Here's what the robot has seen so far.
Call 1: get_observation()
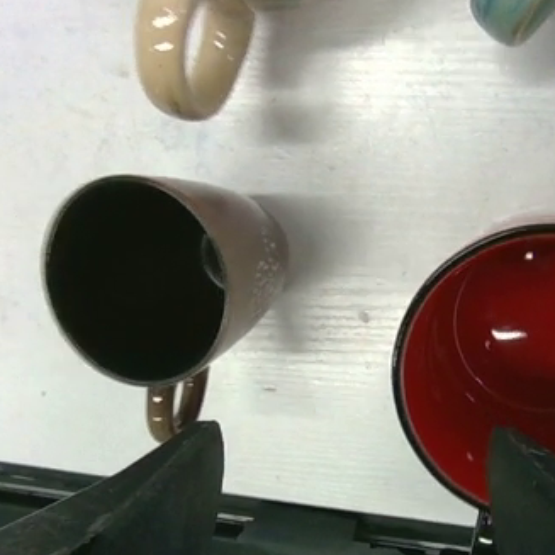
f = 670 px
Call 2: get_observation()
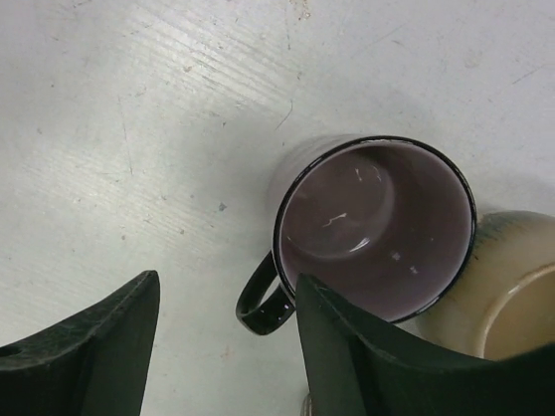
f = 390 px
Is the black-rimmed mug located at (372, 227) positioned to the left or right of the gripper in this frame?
Right.

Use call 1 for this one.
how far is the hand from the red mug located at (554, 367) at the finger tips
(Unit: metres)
About 0.140 m.

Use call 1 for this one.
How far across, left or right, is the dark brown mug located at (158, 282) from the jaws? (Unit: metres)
Left 0.079 m.

